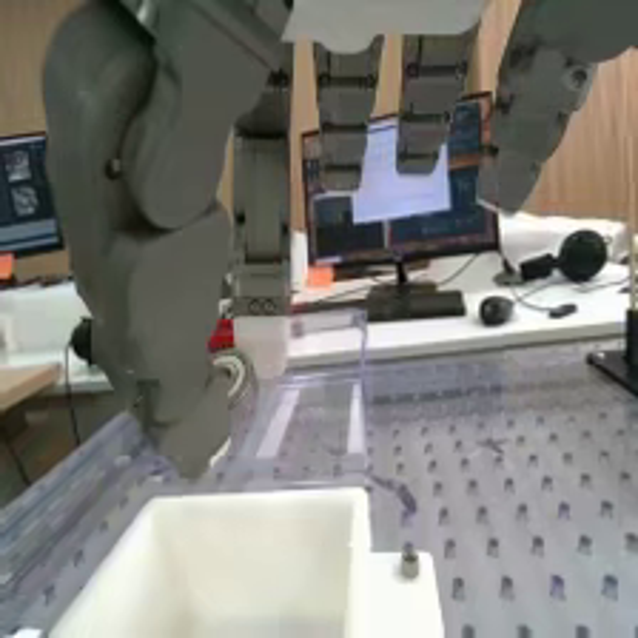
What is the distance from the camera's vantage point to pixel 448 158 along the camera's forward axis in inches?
41.15

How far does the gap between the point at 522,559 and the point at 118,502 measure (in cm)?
30.0

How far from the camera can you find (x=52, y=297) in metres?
1.137

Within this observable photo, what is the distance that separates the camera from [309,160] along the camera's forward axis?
115.1 centimetres

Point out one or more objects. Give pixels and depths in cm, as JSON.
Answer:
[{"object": "white container", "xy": [291, 505], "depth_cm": 17.9}]

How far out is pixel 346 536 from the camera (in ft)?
0.584

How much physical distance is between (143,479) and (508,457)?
0.305m

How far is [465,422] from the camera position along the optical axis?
347mm

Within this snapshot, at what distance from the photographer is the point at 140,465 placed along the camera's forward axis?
0.370 m

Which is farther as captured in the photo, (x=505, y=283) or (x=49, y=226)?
(x=49, y=226)

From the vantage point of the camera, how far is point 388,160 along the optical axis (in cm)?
108.8

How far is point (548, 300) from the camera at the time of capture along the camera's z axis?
892 mm

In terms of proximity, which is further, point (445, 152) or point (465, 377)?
point (445, 152)

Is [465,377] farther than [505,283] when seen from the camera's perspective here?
No

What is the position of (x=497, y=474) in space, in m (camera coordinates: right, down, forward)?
(0.125, 0.085, 0.279)

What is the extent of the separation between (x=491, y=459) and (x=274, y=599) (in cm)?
18.7

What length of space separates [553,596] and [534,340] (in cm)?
61.5

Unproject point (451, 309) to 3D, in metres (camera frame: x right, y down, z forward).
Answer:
(0.292, -0.015, 0.888)
